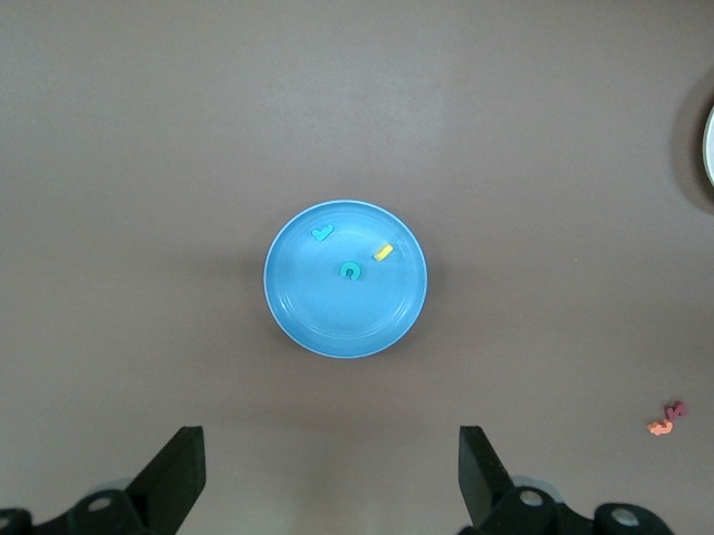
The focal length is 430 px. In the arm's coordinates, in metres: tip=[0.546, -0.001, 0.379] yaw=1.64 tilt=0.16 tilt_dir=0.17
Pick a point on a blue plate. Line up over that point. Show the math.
Blue plate: pixel (335, 317)
Where the gripper would land: (346, 245)
Gap right in the image ≈ -0.016 m
Gap up in the image ≈ -0.092 m
Image right, in the arm's axes = (cos(yaw), sin(yaw)) = (cos(1.64), sin(1.64)) = (-0.069, 0.998)
Image up, in the arm's axes = (-sin(yaw), cos(yaw)) = (-0.998, -0.069)
Move = gap right × image right + gap up × image up = -0.016 × (-0.069, 0.998) + (-0.092) × (-0.998, -0.069) = (0.093, -0.010) m
Target = tip + move = (0.546, -0.001) + (0.093, -0.010) = (0.639, -0.011) m
Length of the move = √(0.093² + (-0.010)²) = 0.094 m
Lined up before the move (within 0.02 m)? 0.094 ≥ 0.02, so no
